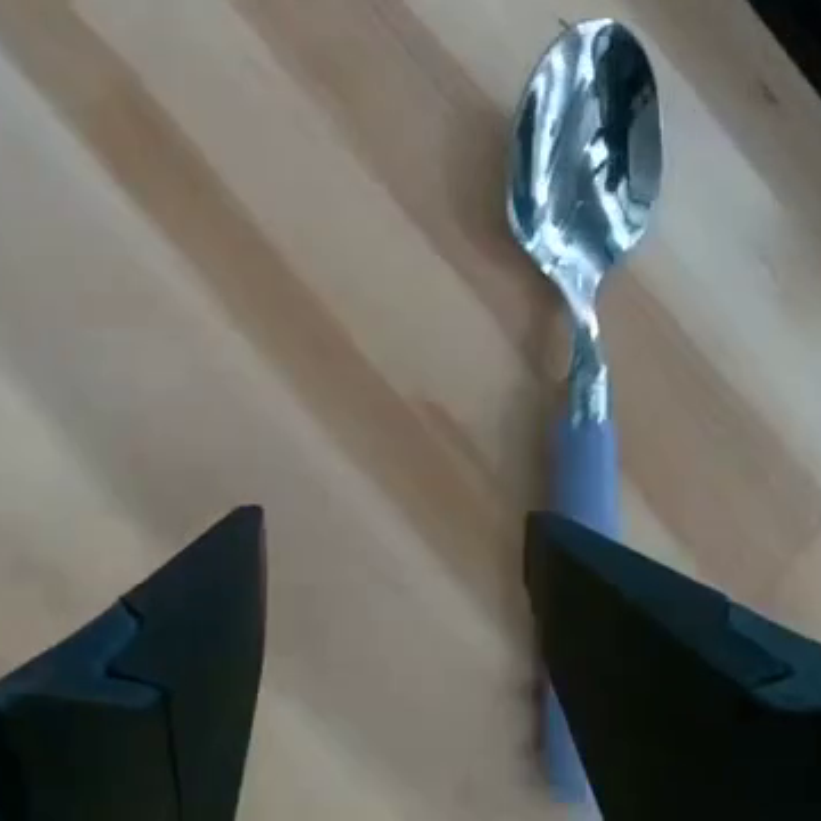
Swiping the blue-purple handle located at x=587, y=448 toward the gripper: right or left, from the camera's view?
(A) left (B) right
(A)
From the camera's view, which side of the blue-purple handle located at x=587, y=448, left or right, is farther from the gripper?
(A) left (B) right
(B)
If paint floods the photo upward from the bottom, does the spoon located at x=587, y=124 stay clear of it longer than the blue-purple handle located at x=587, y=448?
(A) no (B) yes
(B)
